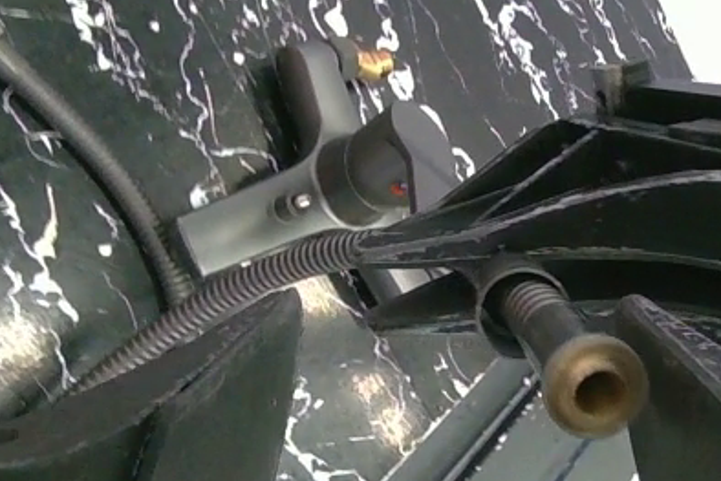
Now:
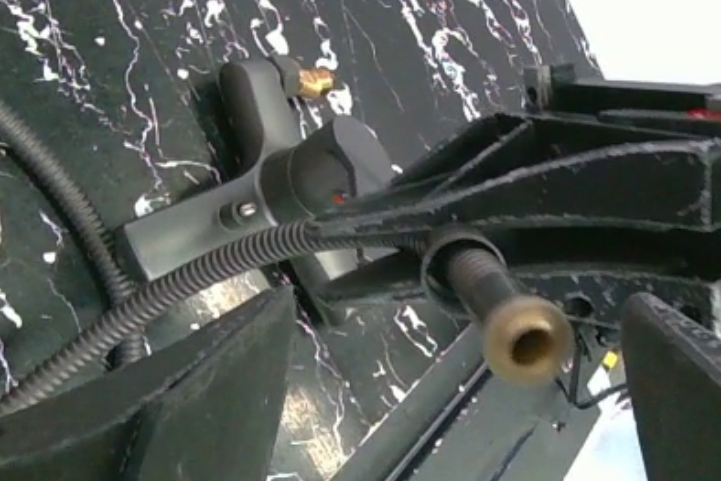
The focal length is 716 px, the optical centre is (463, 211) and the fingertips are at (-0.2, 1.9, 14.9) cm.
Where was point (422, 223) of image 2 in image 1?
[467, 253]
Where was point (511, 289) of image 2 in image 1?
[574, 328]
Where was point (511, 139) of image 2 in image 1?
[573, 153]
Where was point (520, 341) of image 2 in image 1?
[584, 384]
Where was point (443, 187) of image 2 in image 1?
[494, 209]
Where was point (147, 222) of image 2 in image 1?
[201, 214]
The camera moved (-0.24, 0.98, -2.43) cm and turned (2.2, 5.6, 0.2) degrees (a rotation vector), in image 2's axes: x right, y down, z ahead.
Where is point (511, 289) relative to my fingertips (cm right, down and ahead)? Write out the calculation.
Same point in image 1: (574, 328)
Lens distortion: small
With the camera's turn undone = (574, 328) rotated by (-2.2, -5.6, -0.2) degrees = (504, 355)
Parallax in y = 355 - 289 = 66 px
Pixels from centre = 355 - 211 = 144 px
Depth = (focal length * move down - pixels from centre * move ahead) / parallax = (716 * 0.98 - 144 * (-2.43)) / 66 = (701.68 - (-349.92)) / 66 = 1051.6 / 66 = 15.9 cm
Right of the camera = (x - centre x) * depth / focal length = (511 - 463) * 15.9 / 716 = 1.1 cm
Down from the camera = (y - centre y) * depth / focal length = (289 - 211) * 15.9 / 716 = 1.7 cm
From the fingertips = (right, down, depth) - fingertips = (1.1, 1.7, 15.9) - (-0.2, 1.9, 14.9) = (1.3, -0.2, 1.0) cm
Between the fingers? maybe
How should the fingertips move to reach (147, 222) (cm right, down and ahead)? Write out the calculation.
Same point in image 1: (201, 214)
Lens distortion: small
With the camera's turn undone = (201, 214) rotated by (-2.2, -5.6, -0.2) degrees = (118, 243)
Parallax in x = 118 - 147 = -29 px
Pixels from centre = 118 - 463 = -345 px
Depth = (focal length * move right - pixels from centre * move ahead) / parallax = (716 * (-0.24) - (-345) * (-2.43)) / (-29) = (-171.84 - 838.35) / (-29) = -1010.19 / (-29) = 34.8 cm
Right of the camera = (x - centre x) * depth / focal length = (147 - 463) * 34.8 / 716 = -15.4 cm
Down from the camera = (y - centre y) * depth / focal length = (222 - 211) * 34.8 / 716 = 0.5 cm
From the fingertips = (right, down, depth) - fingertips = (-15.4, 0.5, 34.8) - (-0.2, 1.9, 14.9) = (-15.2, -1.4, 19.9) cm
Between the fingers? no
